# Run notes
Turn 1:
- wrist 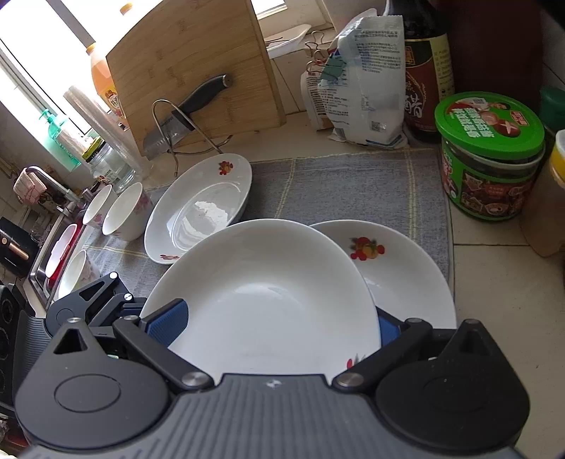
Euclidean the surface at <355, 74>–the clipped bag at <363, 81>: 1.3 cm
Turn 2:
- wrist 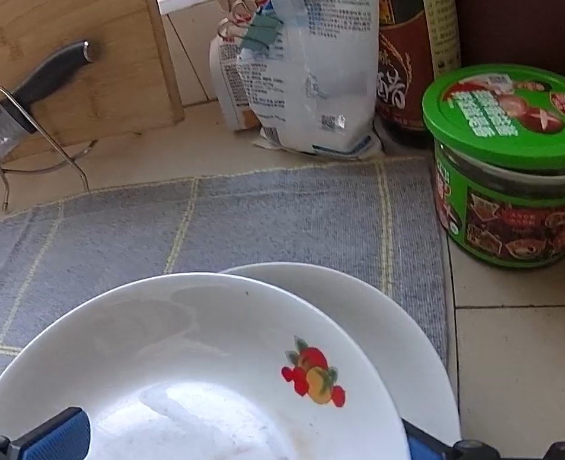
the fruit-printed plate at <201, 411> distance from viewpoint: 15.0 cm
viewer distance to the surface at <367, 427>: 11.5 cm
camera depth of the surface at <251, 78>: 31.8 cm
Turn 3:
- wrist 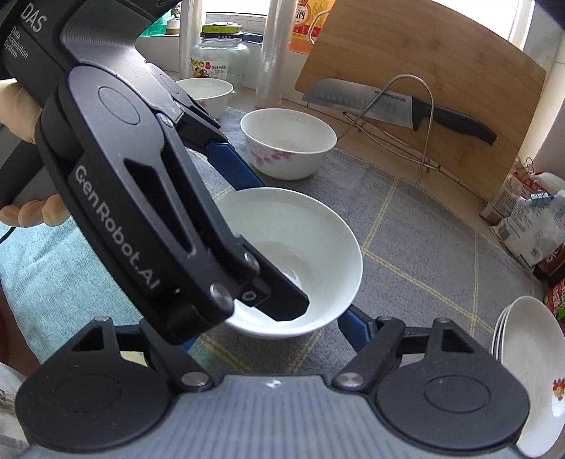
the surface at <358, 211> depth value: 28.6 cm
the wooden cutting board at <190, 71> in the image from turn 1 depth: 30.8 cm
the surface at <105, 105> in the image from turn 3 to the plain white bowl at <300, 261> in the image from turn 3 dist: 14.9 cm
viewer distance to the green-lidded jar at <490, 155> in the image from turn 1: 12.8 cm
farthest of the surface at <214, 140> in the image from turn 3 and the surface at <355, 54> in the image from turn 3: the surface at <355, 54> in the image from turn 3
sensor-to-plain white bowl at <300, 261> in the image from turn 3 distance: 17.8 cm
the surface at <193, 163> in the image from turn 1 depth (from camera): 46.9 cm
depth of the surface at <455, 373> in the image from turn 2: 19.8 cm
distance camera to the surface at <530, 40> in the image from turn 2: 23.6 cm
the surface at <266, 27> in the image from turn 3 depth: 32.7 cm
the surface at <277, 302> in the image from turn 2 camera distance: 14.9 cm
